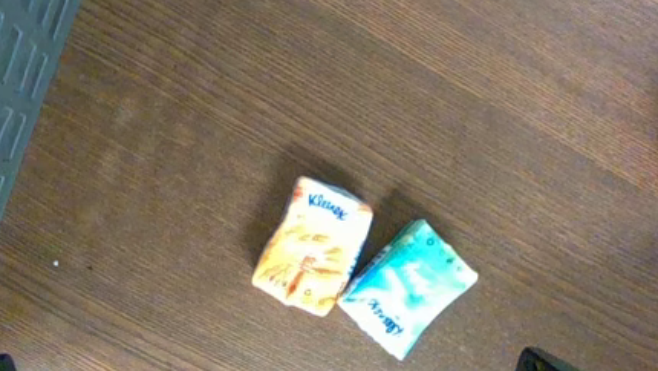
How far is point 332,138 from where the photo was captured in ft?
1.112

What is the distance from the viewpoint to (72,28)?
1.010 feet

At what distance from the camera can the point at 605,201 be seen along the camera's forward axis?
37.6 cm

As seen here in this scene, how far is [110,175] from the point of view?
1.015 feet

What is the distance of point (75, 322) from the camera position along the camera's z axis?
30.1 centimetres

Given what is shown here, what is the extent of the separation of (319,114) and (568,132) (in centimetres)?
17.9

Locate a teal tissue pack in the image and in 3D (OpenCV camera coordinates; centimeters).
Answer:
(407, 290), at (4.8, 6.5, 31.4)

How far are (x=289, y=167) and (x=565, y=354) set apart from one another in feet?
0.772

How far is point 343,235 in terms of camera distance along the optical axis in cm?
31.4

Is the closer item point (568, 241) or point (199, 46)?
point (199, 46)

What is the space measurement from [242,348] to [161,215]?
10.3cm

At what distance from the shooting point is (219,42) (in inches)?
12.88

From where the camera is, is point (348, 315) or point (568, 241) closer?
point (348, 315)

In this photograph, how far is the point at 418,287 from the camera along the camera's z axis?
1.030 feet

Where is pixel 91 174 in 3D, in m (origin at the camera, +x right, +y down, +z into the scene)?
(-0.155, -0.008, 0.307)

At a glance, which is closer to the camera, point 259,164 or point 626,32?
point 259,164

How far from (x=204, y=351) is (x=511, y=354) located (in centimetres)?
21.3

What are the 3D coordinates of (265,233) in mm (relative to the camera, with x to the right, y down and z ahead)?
(-43, 32, 327)

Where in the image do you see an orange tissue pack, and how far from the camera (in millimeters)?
(311,247), 309 millimeters
